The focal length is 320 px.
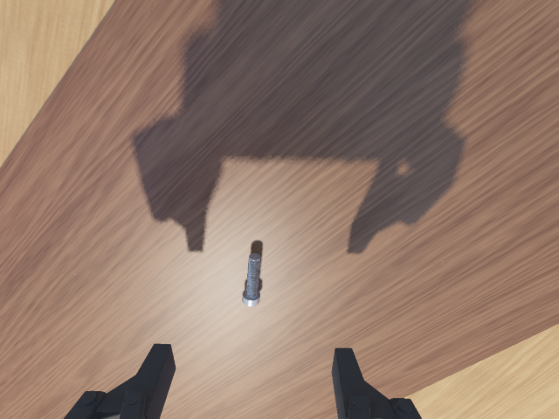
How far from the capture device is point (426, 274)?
16.7cm

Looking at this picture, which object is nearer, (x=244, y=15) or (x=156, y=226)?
(x=244, y=15)

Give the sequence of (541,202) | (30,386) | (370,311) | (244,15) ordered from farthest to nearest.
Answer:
(30,386) > (370,311) > (541,202) > (244,15)

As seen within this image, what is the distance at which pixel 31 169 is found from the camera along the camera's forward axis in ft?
0.461

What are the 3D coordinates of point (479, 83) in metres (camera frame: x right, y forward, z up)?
(0.076, 0.123, 0.048)

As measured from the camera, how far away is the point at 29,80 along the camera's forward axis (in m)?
0.125

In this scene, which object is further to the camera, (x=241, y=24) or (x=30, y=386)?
(x=30, y=386)

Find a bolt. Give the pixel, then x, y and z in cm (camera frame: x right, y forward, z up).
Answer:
(251,291), at (-1.4, 16.3, -4.1)

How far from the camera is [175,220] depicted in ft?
0.500

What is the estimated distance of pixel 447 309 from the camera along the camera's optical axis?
0.179 meters

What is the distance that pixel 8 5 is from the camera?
0.113 meters

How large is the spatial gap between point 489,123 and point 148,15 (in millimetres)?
135

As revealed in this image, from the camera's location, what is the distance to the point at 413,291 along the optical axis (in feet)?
0.566

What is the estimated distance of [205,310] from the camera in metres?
0.180

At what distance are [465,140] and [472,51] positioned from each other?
33 mm

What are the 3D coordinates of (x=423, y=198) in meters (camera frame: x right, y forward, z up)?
(0.065, 0.146, 0.005)

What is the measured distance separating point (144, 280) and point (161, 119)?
0.087m

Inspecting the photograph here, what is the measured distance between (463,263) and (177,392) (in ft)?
0.633
